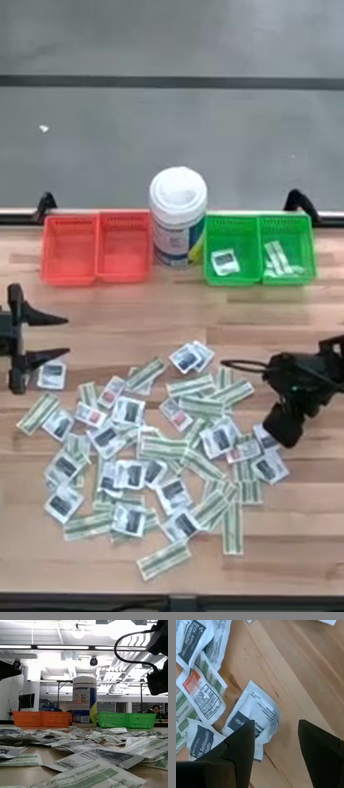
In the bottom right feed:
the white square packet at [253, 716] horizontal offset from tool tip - Left by 0.7 inches
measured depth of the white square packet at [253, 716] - 5.3 inches
